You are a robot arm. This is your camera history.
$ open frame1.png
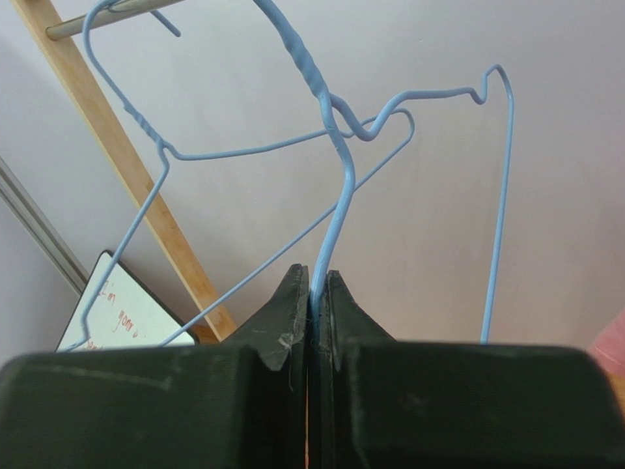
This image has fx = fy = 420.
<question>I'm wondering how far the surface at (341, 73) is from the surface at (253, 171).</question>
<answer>0.189 m</answer>
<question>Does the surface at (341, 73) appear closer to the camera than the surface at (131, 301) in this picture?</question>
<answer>yes</answer>
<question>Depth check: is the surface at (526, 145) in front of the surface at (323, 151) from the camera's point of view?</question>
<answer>yes</answer>
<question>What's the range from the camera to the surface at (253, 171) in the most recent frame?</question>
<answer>0.570 m</answer>
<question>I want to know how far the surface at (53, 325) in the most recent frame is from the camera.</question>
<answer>0.868 m</answer>
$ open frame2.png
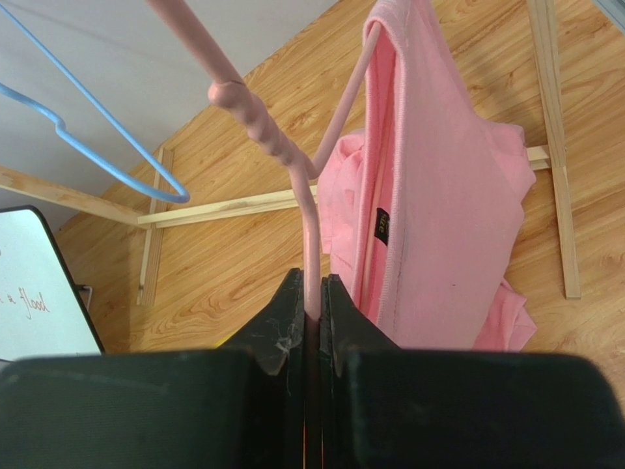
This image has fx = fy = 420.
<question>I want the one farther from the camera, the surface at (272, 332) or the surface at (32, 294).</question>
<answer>the surface at (32, 294)</answer>
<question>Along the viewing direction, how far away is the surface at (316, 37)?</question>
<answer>0.635 m</answer>
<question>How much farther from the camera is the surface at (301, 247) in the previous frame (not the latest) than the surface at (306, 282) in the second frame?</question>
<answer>0.505 m</answer>
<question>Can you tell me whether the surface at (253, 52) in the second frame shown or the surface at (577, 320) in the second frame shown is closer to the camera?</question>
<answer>the surface at (577, 320) in the second frame shown</answer>
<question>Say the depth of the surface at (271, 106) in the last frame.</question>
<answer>0.650 m</answer>
